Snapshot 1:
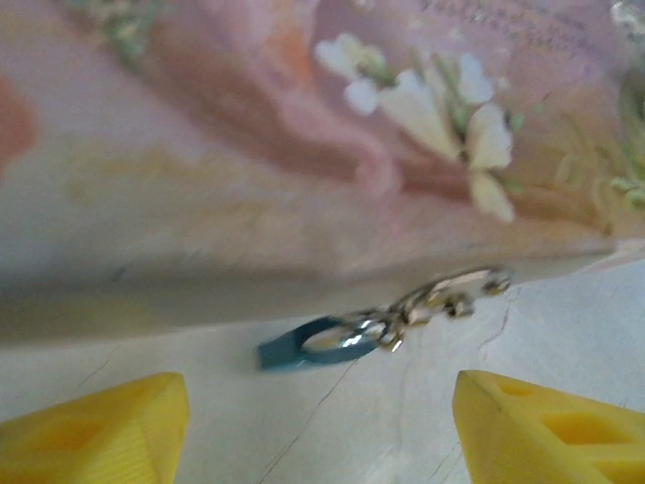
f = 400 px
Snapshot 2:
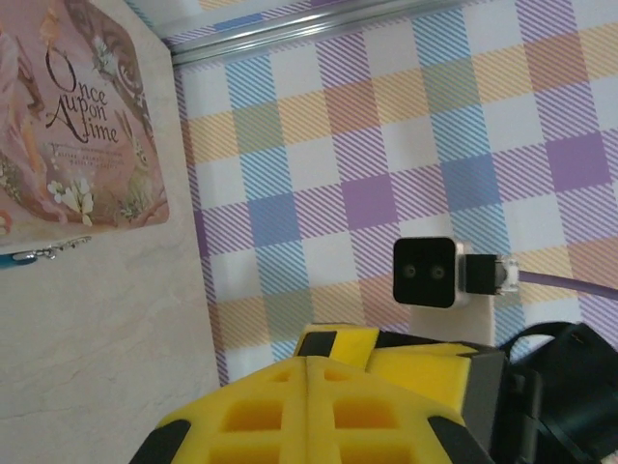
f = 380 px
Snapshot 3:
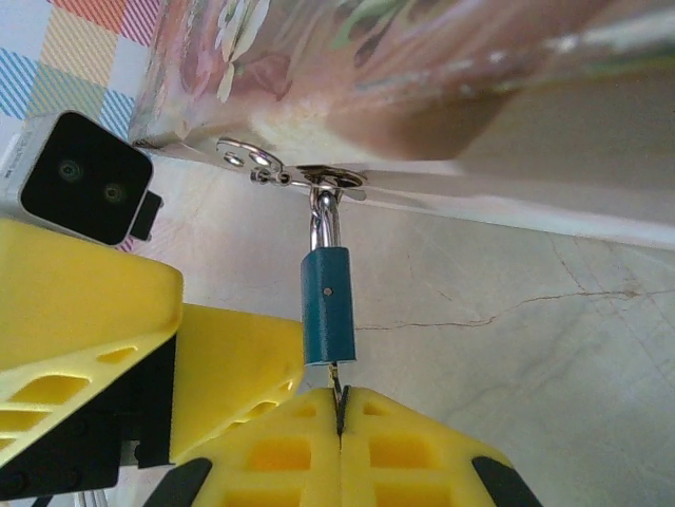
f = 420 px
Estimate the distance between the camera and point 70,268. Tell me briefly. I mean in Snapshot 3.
Estimated at 81 mm.
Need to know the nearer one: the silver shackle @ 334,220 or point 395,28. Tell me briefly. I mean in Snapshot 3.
Point 395,28, I think.
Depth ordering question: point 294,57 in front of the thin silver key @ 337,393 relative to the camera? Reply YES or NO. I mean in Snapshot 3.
YES
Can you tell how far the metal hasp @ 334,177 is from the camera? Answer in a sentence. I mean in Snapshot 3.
Its depth is about 86 mm.
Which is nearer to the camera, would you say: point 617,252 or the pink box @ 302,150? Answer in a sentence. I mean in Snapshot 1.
The pink box @ 302,150 is in front.
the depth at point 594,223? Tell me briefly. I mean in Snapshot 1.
About 70 mm.
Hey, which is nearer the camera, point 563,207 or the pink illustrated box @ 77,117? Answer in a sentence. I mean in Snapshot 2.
The pink illustrated box @ 77,117 is the nearer one.
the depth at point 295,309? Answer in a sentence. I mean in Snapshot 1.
That's 51 mm.
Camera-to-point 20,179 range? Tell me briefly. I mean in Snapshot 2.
198 mm.
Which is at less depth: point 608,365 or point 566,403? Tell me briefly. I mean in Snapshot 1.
Point 566,403, I think.
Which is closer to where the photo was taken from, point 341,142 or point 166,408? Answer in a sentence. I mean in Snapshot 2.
Point 166,408 is nearer.
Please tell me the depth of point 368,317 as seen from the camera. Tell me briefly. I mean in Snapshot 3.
163 mm from the camera.
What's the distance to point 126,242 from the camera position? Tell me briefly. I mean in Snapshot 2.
Approximately 431 mm.
